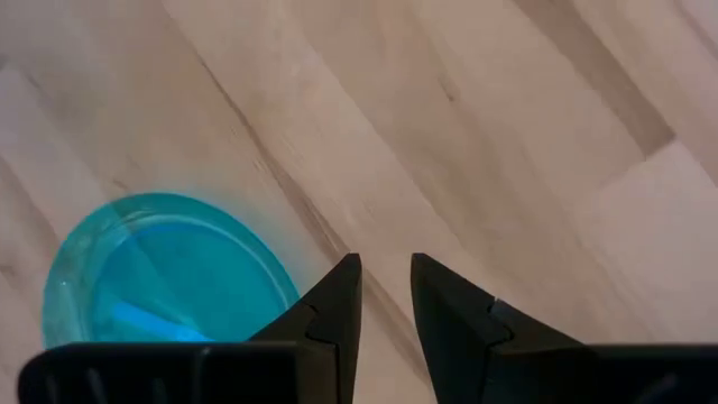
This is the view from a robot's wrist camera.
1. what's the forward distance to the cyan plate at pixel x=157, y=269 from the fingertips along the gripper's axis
Roughly 7 centimetres
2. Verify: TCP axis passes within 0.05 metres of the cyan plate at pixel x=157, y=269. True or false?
False
